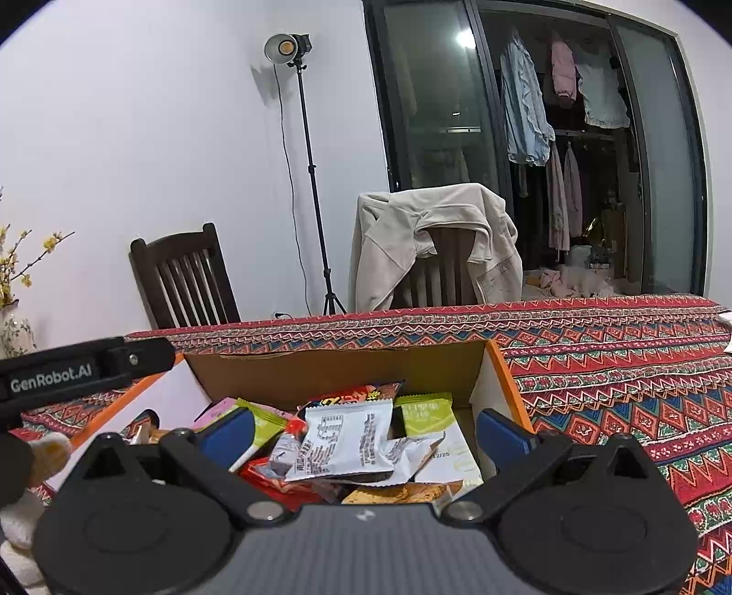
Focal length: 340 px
the white wrapper at (343, 440) z distance from camera ... 0.20 metres
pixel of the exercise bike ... not found
camera depth of the spot at (312, 163) ... 1.59 metres
the spot at (228, 342) depth from viewpoint ... 0.56 metres
